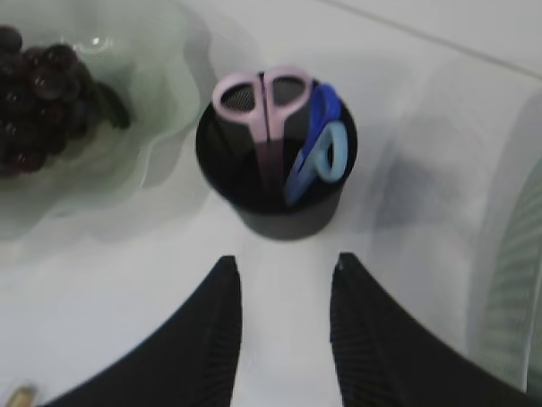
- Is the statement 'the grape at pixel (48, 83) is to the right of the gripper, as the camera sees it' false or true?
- false
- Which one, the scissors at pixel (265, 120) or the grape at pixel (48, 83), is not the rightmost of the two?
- the grape
